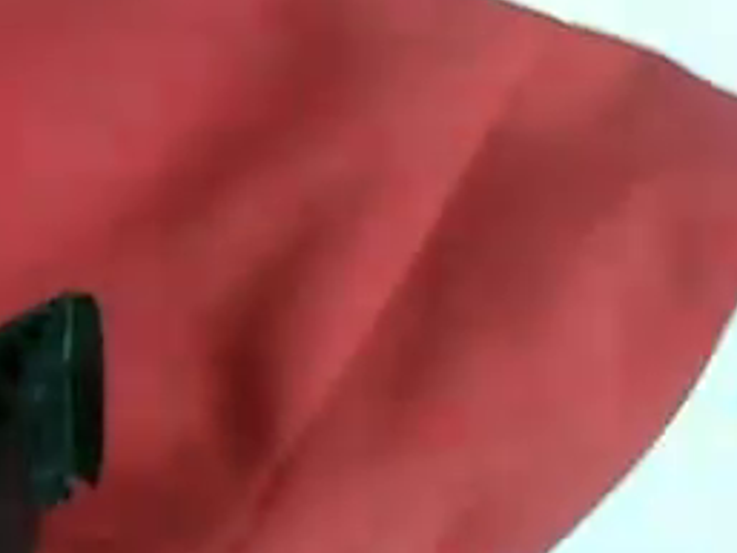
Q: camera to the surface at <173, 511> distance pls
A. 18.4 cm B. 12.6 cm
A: A. 18.4 cm
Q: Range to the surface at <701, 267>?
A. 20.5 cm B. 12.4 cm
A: A. 20.5 cm
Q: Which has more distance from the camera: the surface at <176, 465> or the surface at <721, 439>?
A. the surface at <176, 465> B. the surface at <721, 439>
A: B. the surface at <721, 439>
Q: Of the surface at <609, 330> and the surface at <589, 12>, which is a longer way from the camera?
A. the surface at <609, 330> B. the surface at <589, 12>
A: B. the surface at <589, 12>
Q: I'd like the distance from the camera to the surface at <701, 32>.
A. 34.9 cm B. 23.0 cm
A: A. 34.9 cm
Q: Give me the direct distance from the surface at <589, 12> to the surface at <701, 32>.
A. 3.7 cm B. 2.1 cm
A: A. 3.7 cm
